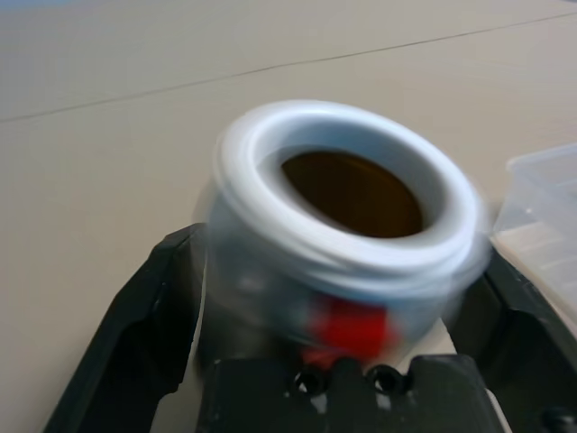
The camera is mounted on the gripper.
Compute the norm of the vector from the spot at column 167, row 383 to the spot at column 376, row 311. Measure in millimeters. Close to 51 mm.
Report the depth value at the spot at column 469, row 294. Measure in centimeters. Somewhere near 9.1 cm.
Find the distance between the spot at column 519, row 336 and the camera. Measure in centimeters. Roughly 7.7 cm.
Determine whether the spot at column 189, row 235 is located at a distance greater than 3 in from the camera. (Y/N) Y
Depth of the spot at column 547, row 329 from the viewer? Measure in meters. 0.071 m or so.
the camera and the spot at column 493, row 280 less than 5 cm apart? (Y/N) N
